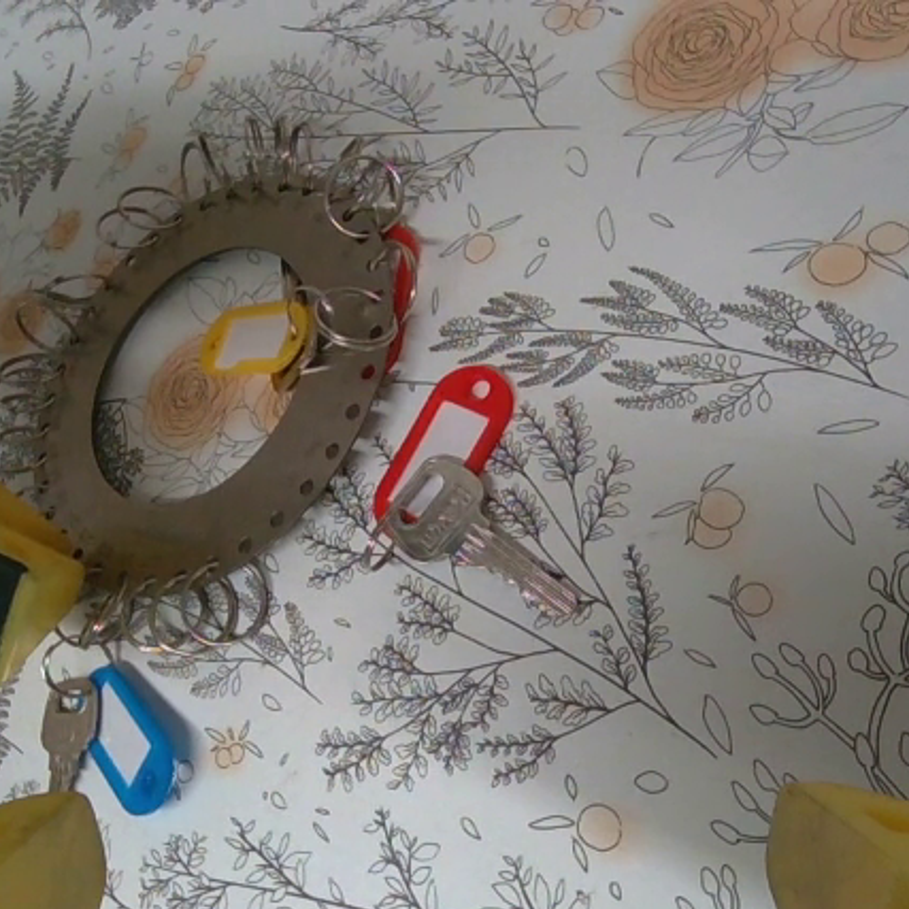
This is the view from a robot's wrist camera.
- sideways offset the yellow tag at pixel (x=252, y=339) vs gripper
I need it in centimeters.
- Best guess: 5.1 centimeters to the left.
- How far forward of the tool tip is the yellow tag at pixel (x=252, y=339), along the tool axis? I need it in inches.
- The yellow tag at pixel (x=252, y=339): 6.8 inches.
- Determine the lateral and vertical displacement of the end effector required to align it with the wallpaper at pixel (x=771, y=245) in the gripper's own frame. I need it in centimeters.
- The sideways and vertical offset from the gripper's axis to the wallpaper at pixel (x=771, y=245) is 7.9 centimeters to the right and 4.7 centimeters up.
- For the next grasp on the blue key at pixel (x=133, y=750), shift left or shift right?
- Looks like left.
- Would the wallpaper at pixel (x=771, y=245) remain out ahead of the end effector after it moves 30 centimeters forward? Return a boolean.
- False
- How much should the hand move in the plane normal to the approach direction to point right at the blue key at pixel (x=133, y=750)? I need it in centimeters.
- In the gripper's own frame, pointing the fingers straight at the blue key at pixel (x=133, y=750) calls for a shift of 7.9 centimeters to the left and 8.1 centimeters down.
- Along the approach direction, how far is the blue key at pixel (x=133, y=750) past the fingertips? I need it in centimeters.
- Roughly 10.5 centimeters ahead of the tips.
